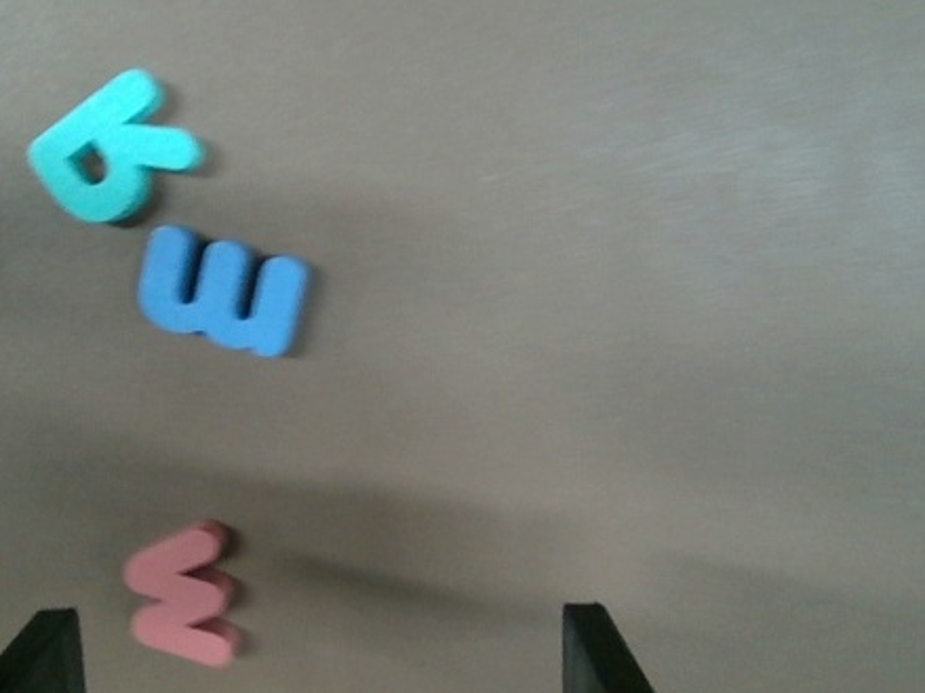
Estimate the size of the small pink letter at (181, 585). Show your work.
Physical size ≈ 3.3 cm
Edges: (174, 533), (191, 660)
Apparent size = √((191 - 174)² + (660 - 533)²) = 128 px
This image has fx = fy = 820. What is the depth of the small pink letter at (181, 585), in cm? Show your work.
Depth = focal length · physical size / apparent size = 820 · 3.3 / 128 = 21.1 cm
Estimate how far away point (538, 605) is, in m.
0.203
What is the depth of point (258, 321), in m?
0.191
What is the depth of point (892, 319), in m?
0.188
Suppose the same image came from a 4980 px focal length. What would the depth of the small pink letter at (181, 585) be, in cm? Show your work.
Depth = focal length · physical size / apparent size = 4980 · 3.3 / 128 = 128.4 cm
